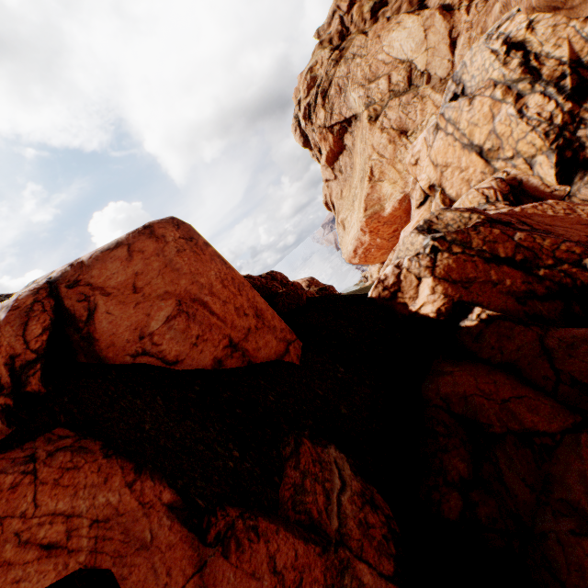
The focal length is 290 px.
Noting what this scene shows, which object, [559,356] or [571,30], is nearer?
[559,356]

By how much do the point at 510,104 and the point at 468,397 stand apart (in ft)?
49.6

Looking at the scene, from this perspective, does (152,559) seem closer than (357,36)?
Yes

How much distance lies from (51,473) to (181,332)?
9.78ft

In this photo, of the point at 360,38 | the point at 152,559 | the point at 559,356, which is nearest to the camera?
the point at 152,559

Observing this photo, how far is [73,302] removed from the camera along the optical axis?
636cm

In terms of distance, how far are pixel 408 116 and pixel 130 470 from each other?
98.6 feet

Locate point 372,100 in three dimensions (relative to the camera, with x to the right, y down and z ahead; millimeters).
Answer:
(7414, -18254, 27750)

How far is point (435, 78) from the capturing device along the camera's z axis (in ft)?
79.2

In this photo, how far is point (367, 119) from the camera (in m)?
27.6

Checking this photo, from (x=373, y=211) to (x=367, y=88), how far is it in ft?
38.4

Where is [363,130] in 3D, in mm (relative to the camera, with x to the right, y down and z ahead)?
(6684, -15713, 28328)

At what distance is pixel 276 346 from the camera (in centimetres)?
723

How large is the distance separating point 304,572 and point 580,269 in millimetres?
10052

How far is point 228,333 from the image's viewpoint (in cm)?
671

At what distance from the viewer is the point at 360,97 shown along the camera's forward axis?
94.2 ft

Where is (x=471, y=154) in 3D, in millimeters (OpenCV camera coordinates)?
(9855, -7716, 16297)

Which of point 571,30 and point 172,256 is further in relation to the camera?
point 571,30

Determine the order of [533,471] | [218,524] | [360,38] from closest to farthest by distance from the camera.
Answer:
1. [218,524]
2. [533,471]
3. [360,38]

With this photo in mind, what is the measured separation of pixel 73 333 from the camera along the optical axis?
20.4 ft

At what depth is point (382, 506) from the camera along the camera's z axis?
5.40 meters

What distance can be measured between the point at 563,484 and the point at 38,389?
9.12m

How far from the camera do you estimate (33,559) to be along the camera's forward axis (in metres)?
3.98
